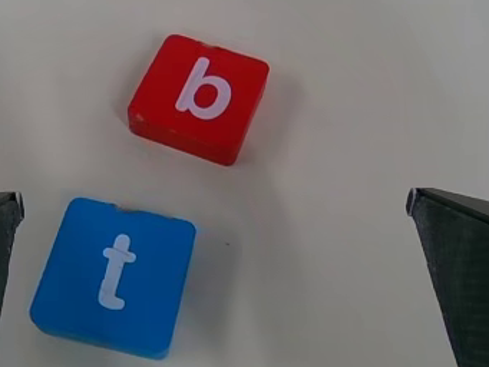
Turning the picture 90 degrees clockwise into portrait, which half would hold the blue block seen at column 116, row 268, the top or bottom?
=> top
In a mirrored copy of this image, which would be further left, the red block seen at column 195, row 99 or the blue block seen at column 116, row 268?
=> the red block
